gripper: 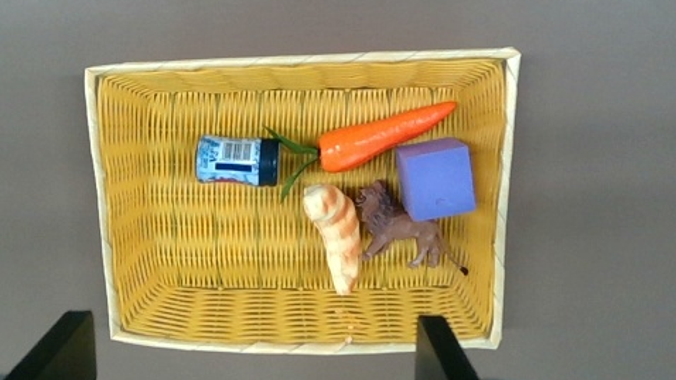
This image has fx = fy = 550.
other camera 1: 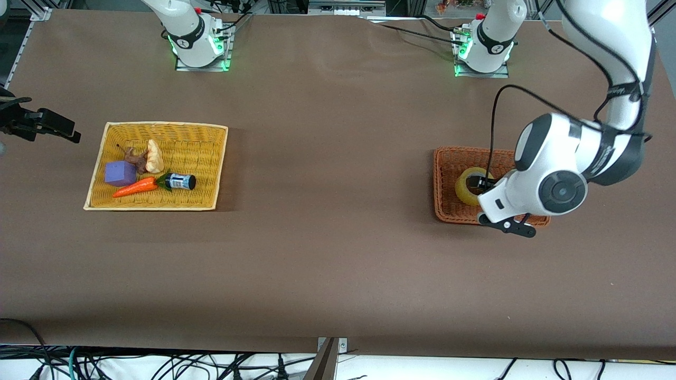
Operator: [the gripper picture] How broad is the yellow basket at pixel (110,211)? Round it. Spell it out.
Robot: Thirty-eight centimetres
